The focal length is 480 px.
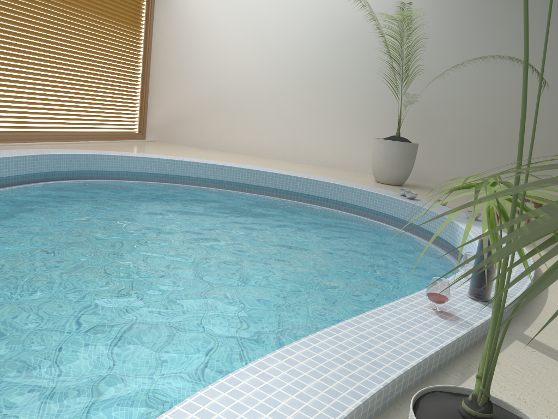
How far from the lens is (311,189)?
6110 millimetres

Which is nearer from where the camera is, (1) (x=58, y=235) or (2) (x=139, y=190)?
(1) (x=58, y=235)

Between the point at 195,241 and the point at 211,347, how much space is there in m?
1.74

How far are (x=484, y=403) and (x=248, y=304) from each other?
199 centimetres

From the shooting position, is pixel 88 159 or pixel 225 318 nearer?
pixel 225 318

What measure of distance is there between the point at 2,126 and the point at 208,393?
661 centimetres

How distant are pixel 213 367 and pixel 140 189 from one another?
13.4 feet

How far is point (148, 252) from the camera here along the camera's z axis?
11.4 ft

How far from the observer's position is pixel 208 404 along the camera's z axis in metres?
1.25

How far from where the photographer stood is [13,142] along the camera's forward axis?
21.5 ft

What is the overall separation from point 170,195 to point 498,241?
540 cm

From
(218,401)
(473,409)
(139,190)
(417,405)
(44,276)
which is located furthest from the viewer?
(139,190)

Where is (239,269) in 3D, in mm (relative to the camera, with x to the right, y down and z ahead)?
(-274, 418, 3356)

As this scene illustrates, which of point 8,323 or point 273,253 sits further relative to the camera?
point 273,253

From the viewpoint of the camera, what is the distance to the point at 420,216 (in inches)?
196

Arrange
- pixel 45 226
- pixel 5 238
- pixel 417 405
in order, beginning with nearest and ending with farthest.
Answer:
1. pixel 417 405
2. pixel 5 238
3. pixel 45 226

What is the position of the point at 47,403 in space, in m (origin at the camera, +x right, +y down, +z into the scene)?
(-0.81, 0.68, 1.70)

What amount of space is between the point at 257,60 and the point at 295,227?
15.5ft

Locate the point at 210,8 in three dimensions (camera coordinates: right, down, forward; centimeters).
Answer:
(-124, -362, 870)

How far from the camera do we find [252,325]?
2515 millimetres

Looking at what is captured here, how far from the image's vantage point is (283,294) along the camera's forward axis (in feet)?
9.85

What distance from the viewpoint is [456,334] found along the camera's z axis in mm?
1881

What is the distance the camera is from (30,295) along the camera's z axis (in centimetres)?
254
